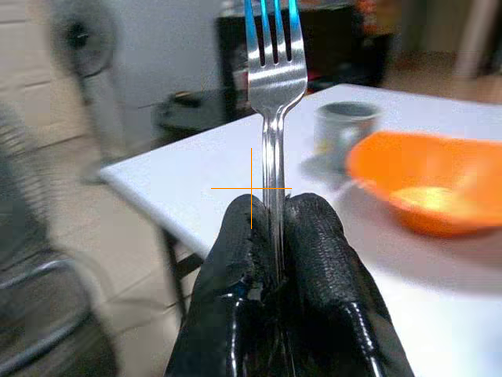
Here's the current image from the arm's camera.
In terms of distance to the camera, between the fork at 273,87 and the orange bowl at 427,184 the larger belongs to the orange bowl.
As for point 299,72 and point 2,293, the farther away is point 2,293.
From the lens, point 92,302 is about fifty-nine centimetres away.
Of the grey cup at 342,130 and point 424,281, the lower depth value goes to point 424,281.
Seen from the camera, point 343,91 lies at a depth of eighty-two centimetres.
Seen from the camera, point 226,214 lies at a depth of nine centimetres.
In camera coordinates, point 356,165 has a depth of thirty-three centimetres.
